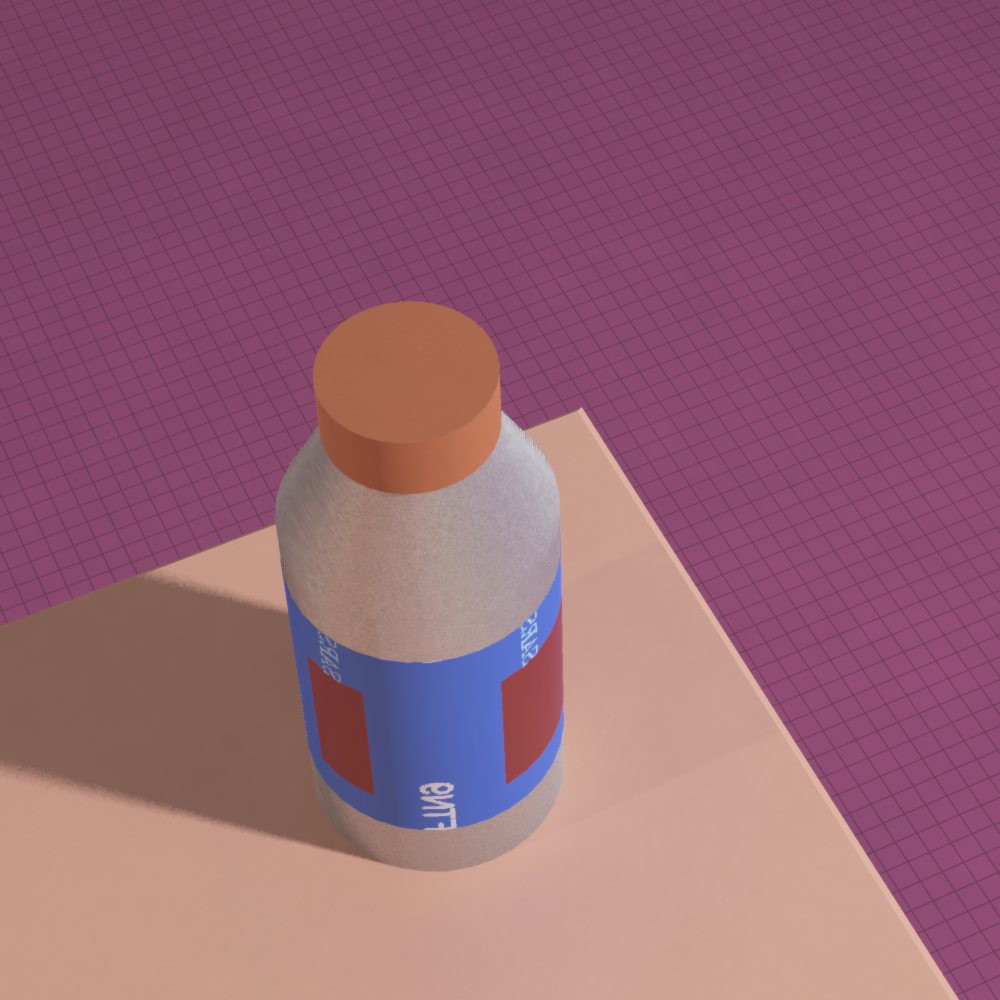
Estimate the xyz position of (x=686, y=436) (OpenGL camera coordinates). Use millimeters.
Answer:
(105, 36, -1562)

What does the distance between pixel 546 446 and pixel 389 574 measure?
135mm

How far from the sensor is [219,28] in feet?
5.849

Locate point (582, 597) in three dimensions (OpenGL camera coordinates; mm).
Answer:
(17, -20, -558)

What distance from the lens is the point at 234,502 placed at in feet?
5.059

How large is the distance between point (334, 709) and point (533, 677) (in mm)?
36

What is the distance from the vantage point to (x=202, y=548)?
1.523 metres

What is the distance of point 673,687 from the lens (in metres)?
0.544

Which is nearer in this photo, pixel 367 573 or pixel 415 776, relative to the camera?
pixel 367 573

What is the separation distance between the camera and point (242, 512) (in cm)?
153.8

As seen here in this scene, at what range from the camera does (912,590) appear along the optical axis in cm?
149.2

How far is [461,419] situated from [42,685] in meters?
0.148

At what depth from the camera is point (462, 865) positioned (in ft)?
1.702

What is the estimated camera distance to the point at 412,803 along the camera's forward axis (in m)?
0.501

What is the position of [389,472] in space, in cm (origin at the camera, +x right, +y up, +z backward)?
(-1.8, 0.4, -44.0)

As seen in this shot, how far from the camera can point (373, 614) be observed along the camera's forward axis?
1.498 ft

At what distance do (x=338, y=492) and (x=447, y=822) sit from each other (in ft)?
0.271

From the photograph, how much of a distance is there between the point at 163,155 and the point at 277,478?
271 mm

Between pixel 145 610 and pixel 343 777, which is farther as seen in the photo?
pixel 145 610

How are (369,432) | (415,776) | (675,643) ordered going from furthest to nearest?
(675,643), (415,776), (369,432)

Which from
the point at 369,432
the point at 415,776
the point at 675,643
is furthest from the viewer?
the point at 675,643

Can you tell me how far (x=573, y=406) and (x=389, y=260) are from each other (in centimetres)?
15.9

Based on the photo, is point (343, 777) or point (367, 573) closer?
point (367, 573)
